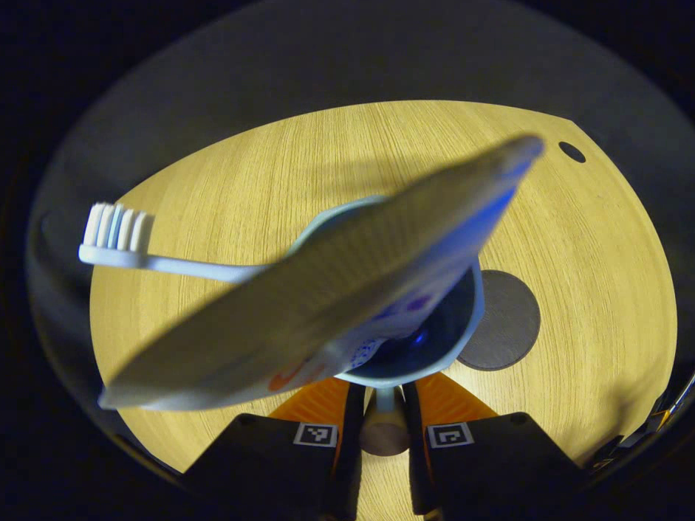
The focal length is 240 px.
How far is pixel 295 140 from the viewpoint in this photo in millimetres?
340

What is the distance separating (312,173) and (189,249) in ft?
0.716

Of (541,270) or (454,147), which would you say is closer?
(541,270)

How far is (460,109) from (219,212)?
1.505 ft

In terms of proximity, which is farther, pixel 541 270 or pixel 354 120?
pixel 354 120

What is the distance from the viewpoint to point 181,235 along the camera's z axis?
12.17 inches

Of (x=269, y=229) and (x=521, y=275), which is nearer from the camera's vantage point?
(x=521, y=275)

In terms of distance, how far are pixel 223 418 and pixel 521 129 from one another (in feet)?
2.272

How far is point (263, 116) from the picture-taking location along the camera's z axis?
332mm

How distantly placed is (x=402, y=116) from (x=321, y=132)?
140mm

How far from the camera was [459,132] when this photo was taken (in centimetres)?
29.8

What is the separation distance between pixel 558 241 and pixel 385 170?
25.0cm

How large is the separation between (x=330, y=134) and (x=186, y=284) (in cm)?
33.0

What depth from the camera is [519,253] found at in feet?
0.691

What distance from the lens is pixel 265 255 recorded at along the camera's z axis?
0.856 ft

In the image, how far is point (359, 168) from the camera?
0.291m

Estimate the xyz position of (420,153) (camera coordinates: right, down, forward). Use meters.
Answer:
(0.096, -0.172, 0.287)

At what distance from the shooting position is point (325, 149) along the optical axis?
31.8 centimetres

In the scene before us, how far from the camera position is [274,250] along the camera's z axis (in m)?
0.262

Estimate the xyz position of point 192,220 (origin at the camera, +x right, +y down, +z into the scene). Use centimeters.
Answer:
(-25.2, -7.4, 31.7)

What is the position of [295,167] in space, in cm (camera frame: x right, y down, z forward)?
(-7.9, -15.0, 31.2)
